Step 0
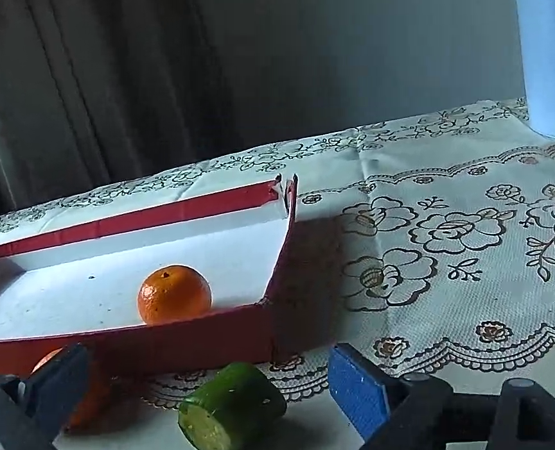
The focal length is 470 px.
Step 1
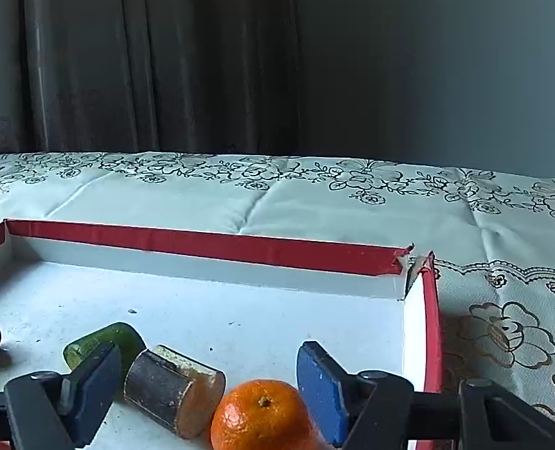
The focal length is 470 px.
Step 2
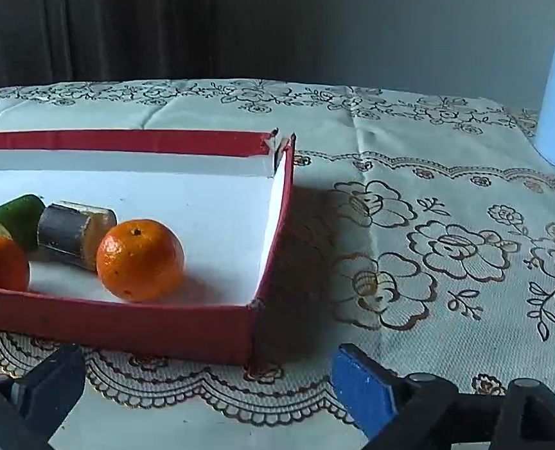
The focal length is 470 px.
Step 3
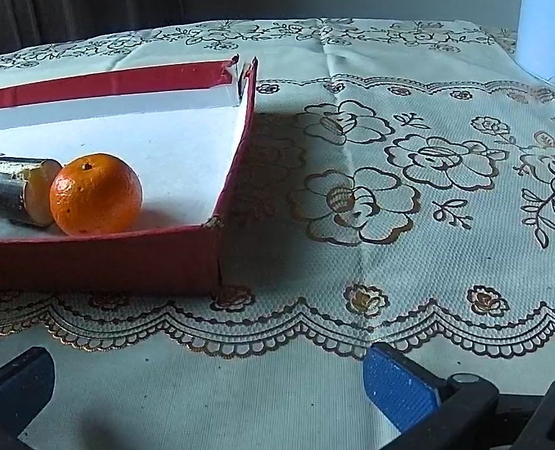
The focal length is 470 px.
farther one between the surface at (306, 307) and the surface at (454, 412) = The surface at (306, 307)
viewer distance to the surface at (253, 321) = 17.3 centimeters
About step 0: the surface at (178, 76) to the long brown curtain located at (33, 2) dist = 47.7 centimeters
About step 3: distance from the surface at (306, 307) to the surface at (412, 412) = 7.8 centimeters
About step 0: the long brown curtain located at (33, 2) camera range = 84.6 centimeters
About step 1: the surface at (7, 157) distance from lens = 64.6 centimeters
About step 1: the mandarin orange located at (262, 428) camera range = 16.6 centimeters
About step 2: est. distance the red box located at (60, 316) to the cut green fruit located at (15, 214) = 9.2 centimeters
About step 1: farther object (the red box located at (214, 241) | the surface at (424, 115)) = The surface at (424, 115)
